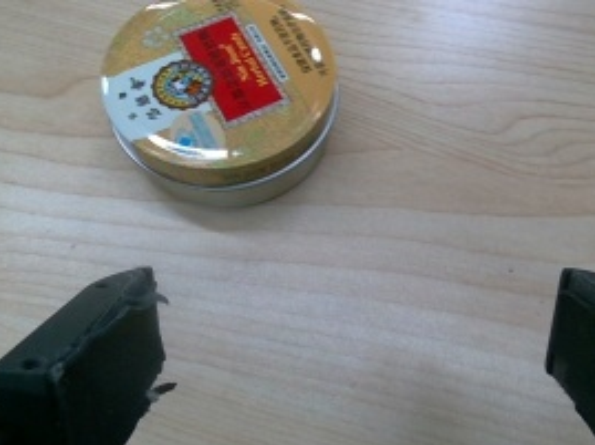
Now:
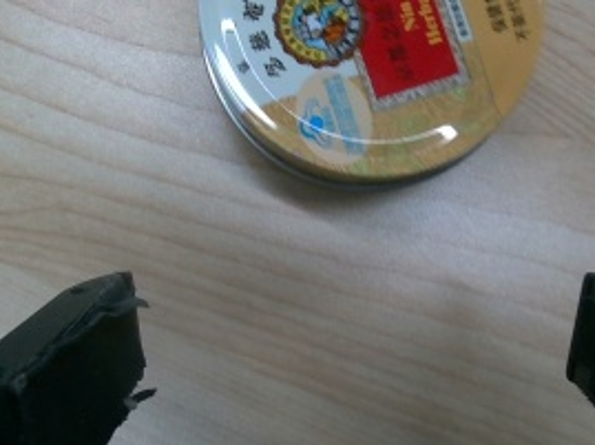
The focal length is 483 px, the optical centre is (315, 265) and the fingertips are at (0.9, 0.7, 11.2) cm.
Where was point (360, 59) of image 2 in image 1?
[213, 101]
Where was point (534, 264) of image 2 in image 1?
[399, 240]
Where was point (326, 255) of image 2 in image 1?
[227, 257]
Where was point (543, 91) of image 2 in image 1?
[371, 122]
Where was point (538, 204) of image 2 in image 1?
[389, 196]
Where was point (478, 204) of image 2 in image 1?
[342, 202]
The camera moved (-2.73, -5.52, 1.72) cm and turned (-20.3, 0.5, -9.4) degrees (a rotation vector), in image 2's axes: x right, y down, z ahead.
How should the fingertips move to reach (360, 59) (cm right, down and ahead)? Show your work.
In image 1: (213, 101)
Lens distortion: small
Corrected for the turn = (213, 101) rotated by (20.3, -0.5, 9.4) degrees = (236, -147)
Shift in y = -147 - 59 = -206 px
Pixels from centre = -147 - 265 = -412 px
Depth = (focal length · move down - pixels from centre · move ahead) / shift = (483 · (-5.52) - (-412) · 1.72) / (-206) = (-2666.16 - (-708.64)) / (-206) = -1957.52 / (-206) = 9.5 cm
Right of the camera = (x - centre x) · depth / focal length = (360 - 315) · 9.5 / 483 = 0.9 cm
Down from the camera = (y - centre y) · depth / focal length = (59 - 265) · 9.5 / 483 = -4.1 cm
Offset = (right, down, depth) - fingertips = (0.9, -4.1, 9.5) - (0.9, 0.7, 11.2) = (0.0, -4.8, -1.7) cm
Would the fingertips close on that exact spot? no
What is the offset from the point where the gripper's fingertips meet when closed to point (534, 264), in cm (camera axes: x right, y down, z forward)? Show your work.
In image 1: (399, 240)
Lens distortion: small
Corrected for the turn = (399, 240) rotated by (20.3, -0.5, 9.4) degrees = (419, 74)
Shift in y = 74 - 264 = -190 px
Pixels from centre = 74 - 265 = -191 px
Depth = (focal length · move down - pixels from centre · move ahead) / shift = (483 · (-5.52) - (-191) · 1.72) / (-190) = (-2666.16 - (-328.52)) / (-190) = -2337.64 / (-190) = 12.3 cm
Right of the camera = (x - centre x) · depth / focal length = (534 - 315) · 12.3 / 483 = 5.6 cm
Down from the camera = (y - centre y) · depth / focal length = (264 - 265) · 12.3 / 483 = 0.0 cm
Offset = (right, down, depth) - fingertips = (5.6, 0.0, 12.3) - (0.9, 0.7, 11.2) = (4.7, -0.7, 1.1) cm
Would the fingertips close on that exact spot? maybe
